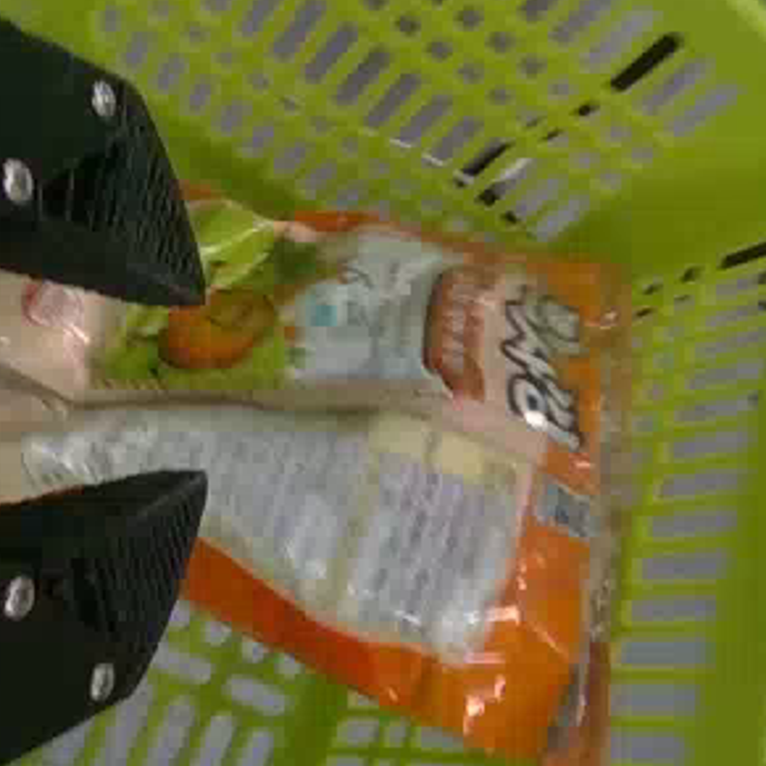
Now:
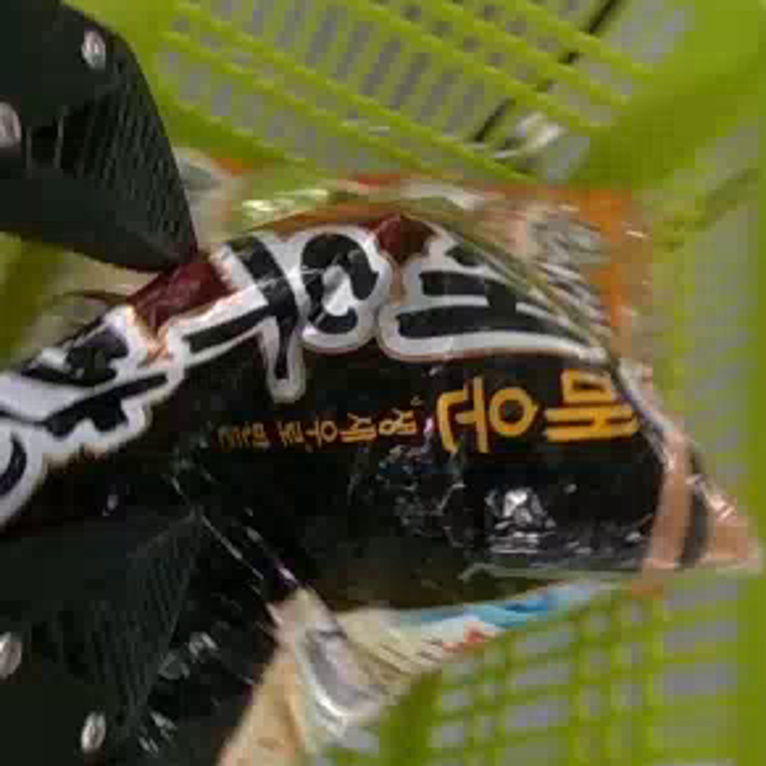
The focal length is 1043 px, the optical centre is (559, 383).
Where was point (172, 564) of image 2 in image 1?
on the gripper
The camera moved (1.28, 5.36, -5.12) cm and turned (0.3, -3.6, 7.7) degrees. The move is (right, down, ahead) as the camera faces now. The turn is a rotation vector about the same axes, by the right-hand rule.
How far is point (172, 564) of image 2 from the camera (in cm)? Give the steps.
Match in image 1: it moves with the camera, so can't triangulate
Depth ≈ 16.0 cm
